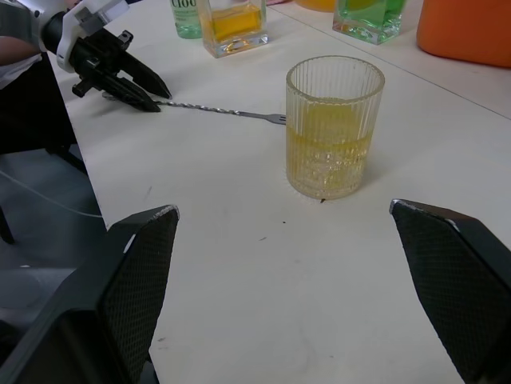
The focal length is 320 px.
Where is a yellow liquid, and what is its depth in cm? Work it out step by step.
Position in the image: (329, 147)
Endpoints: (287, 151), (366, 151)
Apparent span = 366 - 287 = 79 px
Physical span ~ 6.3 cm
Distance = focal length * physical span / apparent span = 320 * 6.3 / 79 = 25.5 cm
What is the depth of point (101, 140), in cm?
33.7
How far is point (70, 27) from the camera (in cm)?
33.3
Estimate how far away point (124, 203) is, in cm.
27.2
